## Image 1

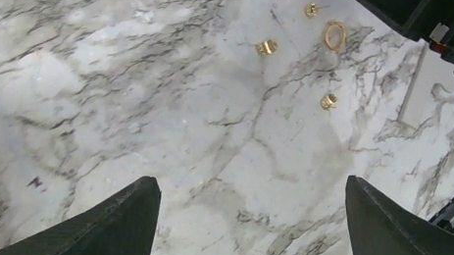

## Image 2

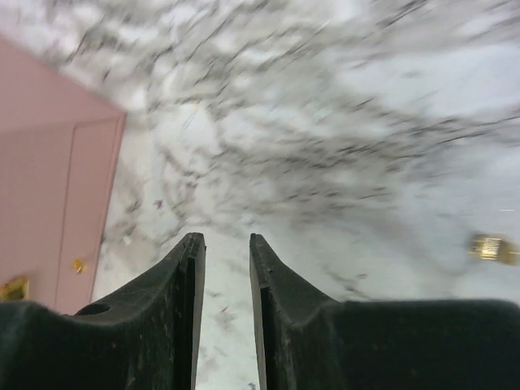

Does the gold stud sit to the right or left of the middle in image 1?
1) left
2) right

2

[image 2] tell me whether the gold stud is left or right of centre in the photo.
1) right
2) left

1

